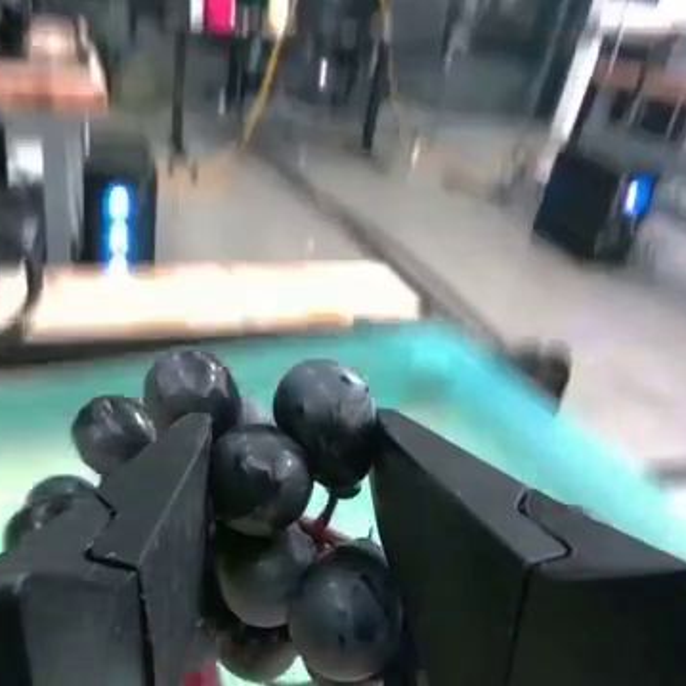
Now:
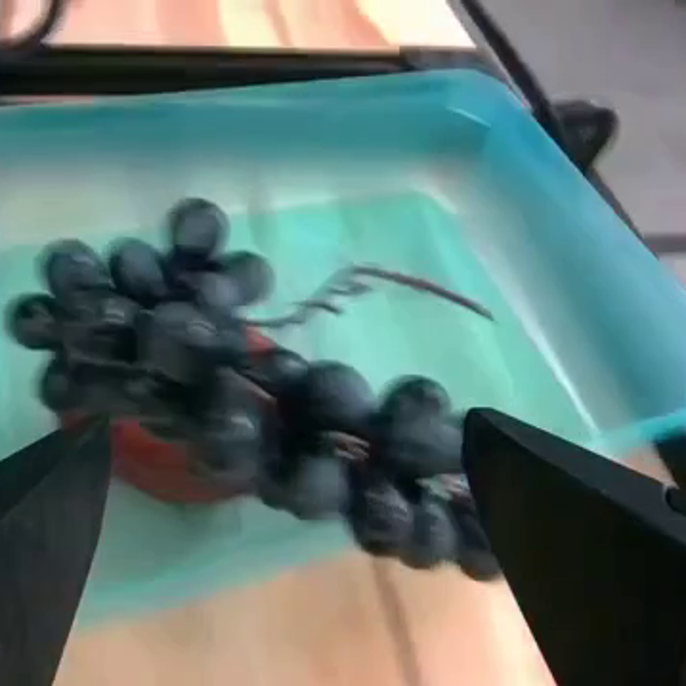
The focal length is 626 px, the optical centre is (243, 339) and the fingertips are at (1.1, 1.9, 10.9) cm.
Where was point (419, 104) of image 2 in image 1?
[381, 364]
